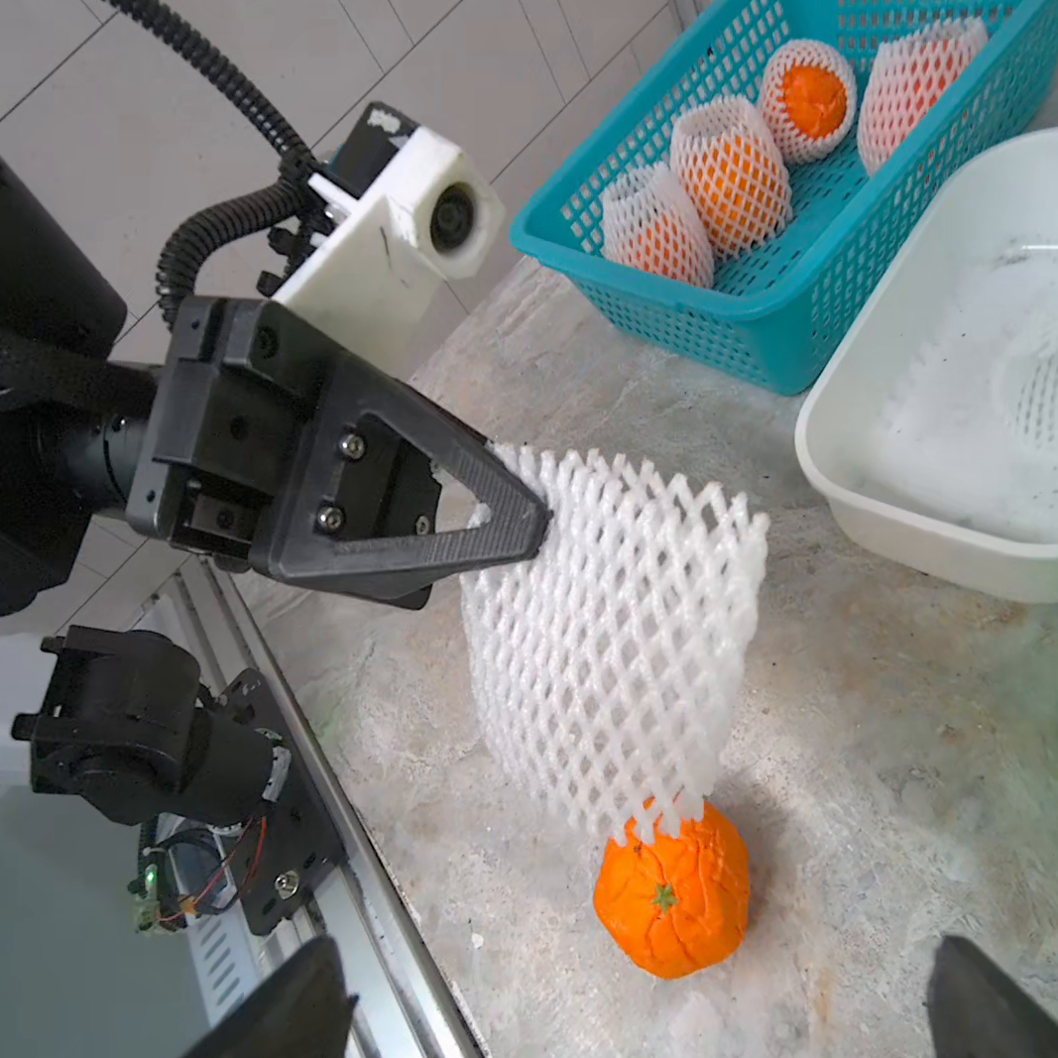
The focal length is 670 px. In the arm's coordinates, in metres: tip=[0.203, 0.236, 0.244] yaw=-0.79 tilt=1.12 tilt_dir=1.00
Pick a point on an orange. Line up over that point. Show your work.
Orange: at (672, 886)
Going straight down, the gripper lands at: (863, 1046)
Offset right in the picture: about -0.059 m
Offset up in the picture: about 0.050 m
Picture right, in the arm's axes = (cos(yaw), sin(yaw)) = (cos(-0.79), sin(-0.79)) = (0.704, -0.710)
Picture up, in the arm's axes = (-sin(yaw), cos(yaw)) = (0.710, 0.704)
Move = offset right * picture right + offset up * picture up = -0.059 * (0.704, -0.710) + 0.050 * (0.710, 0.704) = (-0.006, 0.077) m
Goal = tip + move = (0.203, 0.236) + (-0.006, 0.077) = (0.197, 0.313) m
Distance to move = sqrt((-0.006)^2 + 0.077^2) = 0.077 m
Lined up to begin with (within 0.02 m)? 0.077 >= 0.02, so no
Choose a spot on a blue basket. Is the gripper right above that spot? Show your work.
Blue basket: at (765, 324)
Going straight down, the gripper lands at: (863, 1046)
Offset right in the picture: about 0.018 m (as if seen from straight overhead; perspective puts the point's pixel left of the landing spot)
Offset up in the picture: about 0.310 m
Picture right, in the arm's axes = (cos(yaw), sin(yaw)) = (cos(-0.79), sin(-0.79)) = (0.704, -0.710)
Picture up, in the arm's axes = (-sin(yaw), cos(yaw)) = (0.710, 0.704)
Move = offset right * picture right + offset up * picture up = 0.018 * (0.704, -0.710) + 0.310 * (0.710, 0.704) = (0.233, 0.205) m
Goal = tip + move = (0.203, 0.236) + (0.233, 0.205) = (0.436, 0.441) m
Distance to move = sqrt(0.233^2 + 0.205^2) = 0.310 m
Lined up (within 0.02 m)? 0.310 >= 0.02, so no
